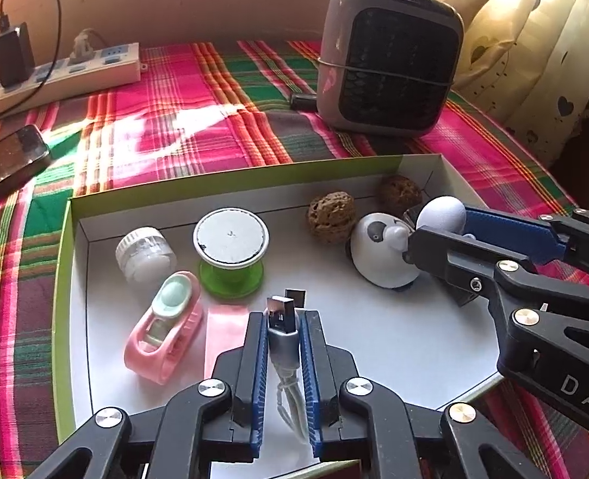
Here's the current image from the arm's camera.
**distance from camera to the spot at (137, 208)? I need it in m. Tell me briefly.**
0.164 meters from the camera.

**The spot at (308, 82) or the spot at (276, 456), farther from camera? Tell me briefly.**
It's the spot at (308, 82).

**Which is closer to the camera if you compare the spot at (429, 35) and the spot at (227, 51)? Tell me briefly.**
I'd say the spot at (429, 35).

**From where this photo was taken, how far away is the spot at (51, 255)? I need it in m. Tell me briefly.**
That's 0.159 meters.

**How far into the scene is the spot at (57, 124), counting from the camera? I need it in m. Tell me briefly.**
I'd say 0.239 meters.

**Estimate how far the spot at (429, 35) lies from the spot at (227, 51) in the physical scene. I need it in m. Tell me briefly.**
They're about 0.272 meters apart.

